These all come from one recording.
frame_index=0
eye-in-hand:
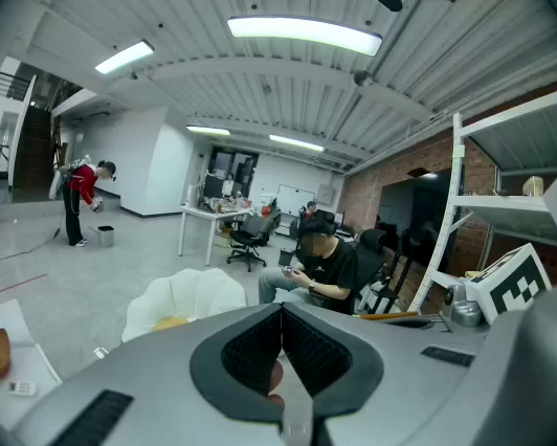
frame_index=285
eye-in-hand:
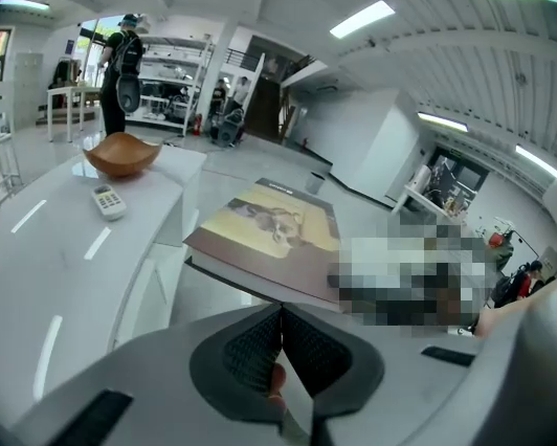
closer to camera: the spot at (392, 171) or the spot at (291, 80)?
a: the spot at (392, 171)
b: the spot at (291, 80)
a
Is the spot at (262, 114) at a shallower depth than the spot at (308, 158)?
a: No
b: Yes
a
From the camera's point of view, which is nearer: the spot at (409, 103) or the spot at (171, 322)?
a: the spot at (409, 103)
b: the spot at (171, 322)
b
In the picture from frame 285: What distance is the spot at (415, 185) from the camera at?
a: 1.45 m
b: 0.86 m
a
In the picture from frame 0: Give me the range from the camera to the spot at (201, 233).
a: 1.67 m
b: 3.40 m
b
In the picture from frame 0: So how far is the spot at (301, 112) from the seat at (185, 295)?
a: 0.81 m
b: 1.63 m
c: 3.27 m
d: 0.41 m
c
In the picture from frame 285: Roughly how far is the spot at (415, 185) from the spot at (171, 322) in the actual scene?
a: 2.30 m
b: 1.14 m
a
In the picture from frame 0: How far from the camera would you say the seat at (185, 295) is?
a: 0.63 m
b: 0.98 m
b
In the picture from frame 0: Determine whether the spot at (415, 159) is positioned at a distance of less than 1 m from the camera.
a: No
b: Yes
a
